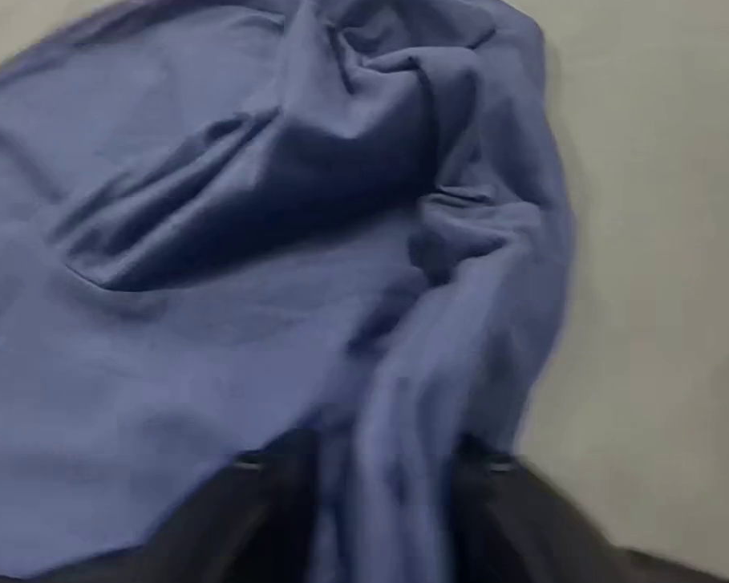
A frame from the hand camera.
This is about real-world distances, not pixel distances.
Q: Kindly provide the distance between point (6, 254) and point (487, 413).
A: Around 0.20 m
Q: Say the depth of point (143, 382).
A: Around 0.13 m
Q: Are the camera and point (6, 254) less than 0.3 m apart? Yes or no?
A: Yes
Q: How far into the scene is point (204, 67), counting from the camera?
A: Around 0.19 m
